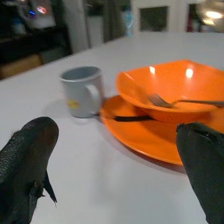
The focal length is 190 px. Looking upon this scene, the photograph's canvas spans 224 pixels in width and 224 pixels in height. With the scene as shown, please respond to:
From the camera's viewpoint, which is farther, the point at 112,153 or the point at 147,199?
the point at 112,153

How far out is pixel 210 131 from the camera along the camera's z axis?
82 mm

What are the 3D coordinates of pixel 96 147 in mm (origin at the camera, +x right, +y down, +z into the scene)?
(-25, 54, 289)

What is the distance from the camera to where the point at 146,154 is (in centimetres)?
24.6

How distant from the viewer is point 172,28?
47.71 inches

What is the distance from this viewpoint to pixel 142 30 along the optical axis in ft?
4.59

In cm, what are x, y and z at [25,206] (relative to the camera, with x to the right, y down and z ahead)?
(-3.1, 3.4, 6.6)

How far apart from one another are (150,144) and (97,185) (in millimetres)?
94

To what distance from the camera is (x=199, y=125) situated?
0.09 meters

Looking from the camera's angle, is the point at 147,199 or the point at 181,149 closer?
the point at 181,149

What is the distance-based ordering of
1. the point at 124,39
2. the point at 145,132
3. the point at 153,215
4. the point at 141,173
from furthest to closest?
the point at 124,39, the point at 145,132, the point at 141,173, the point at 153,215

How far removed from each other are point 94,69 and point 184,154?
0.965 feet

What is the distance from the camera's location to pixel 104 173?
24.4 centimetres

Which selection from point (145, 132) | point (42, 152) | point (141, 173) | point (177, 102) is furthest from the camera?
point (177, 102)

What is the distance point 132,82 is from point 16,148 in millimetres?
316

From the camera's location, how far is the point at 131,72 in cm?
37.3

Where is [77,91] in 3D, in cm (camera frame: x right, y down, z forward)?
(-6.0, -3.6, 32.5)

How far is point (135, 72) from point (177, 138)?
28.9 cm

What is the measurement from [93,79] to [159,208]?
213 millimetres

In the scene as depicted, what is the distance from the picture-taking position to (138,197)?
213 millimetres

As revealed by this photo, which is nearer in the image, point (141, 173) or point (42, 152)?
point (42, 152)

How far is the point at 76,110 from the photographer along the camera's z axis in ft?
1.16

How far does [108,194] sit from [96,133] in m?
0.12
